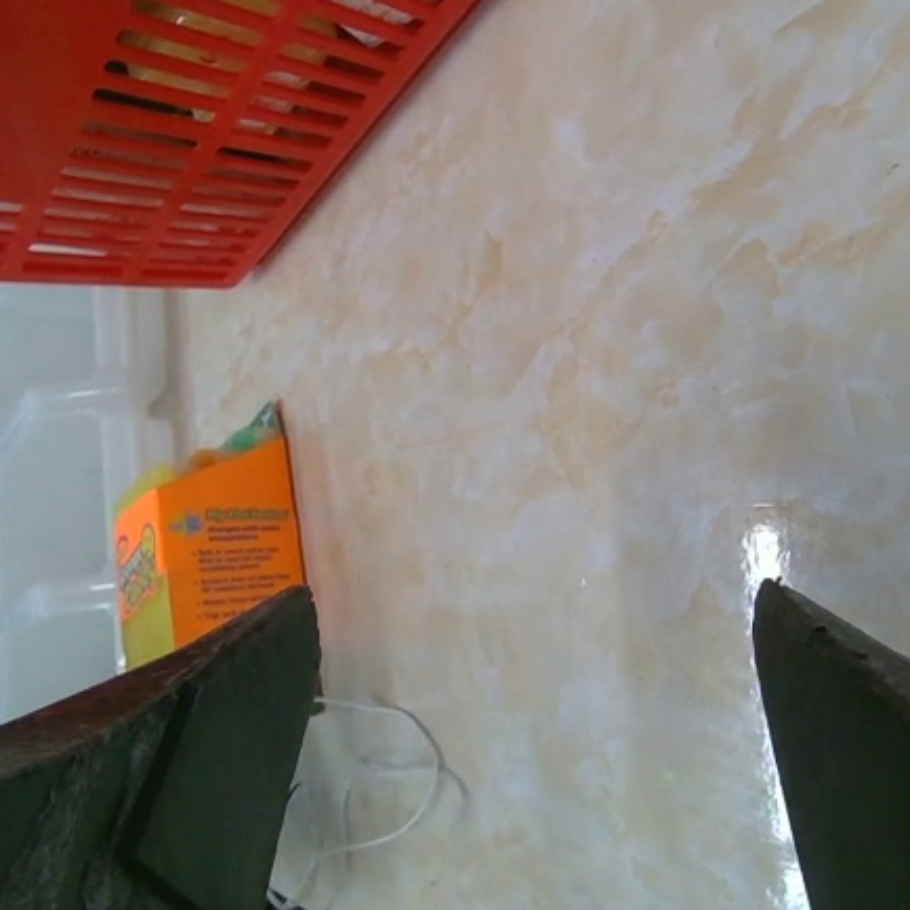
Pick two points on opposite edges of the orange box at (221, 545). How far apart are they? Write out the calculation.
Physical size ≈ 8.9 cm
Edges: (120, 586), (295, 516)
Apparent size = √((295 - 120)² + (586 - 516)²) = 188 px
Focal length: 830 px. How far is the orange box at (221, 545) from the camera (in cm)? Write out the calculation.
Distance from the camera = focal length × physical size / apparent size = 830 × 8.9 / 188 = 39.3 cm
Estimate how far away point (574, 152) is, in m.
0.269
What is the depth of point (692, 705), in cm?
23.4
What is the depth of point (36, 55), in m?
0.259
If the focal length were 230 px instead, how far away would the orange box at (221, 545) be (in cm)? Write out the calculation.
Distance from the camera = focal length × physical size / apparent size = 230 × 8.9 / 188 = 10.9 cm
